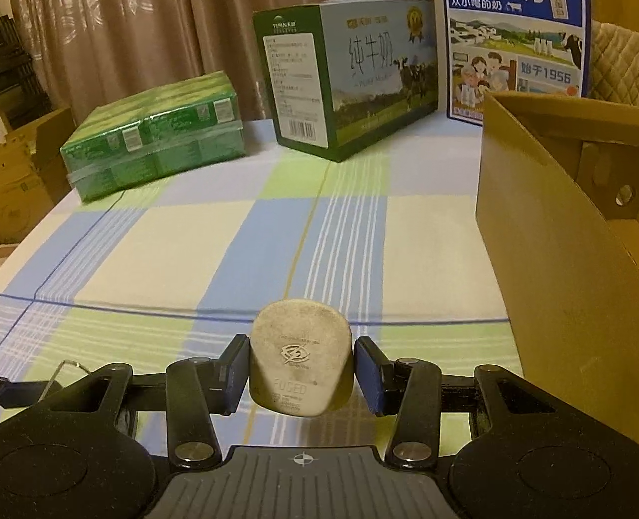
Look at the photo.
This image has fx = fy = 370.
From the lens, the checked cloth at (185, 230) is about 38.8 centimetres away.
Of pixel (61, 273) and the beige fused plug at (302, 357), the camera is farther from pixel (61, 273).
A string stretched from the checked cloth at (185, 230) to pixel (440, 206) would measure 27.3 centimetres.
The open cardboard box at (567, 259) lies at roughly 14.8 centimetres from the camera.
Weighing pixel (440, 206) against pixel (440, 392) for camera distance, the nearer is pixel (440, 392).
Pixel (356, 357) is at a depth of 12.9 centimetres.
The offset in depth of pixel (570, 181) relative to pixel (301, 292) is -15.8 centimetres.
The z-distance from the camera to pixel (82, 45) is 123.0 centimetres.
